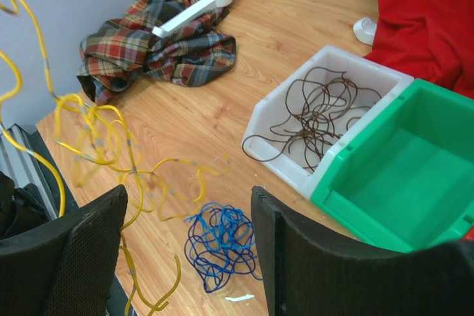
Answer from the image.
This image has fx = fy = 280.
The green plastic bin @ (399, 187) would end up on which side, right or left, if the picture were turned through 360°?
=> Right
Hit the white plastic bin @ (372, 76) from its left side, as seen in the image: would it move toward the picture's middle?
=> No
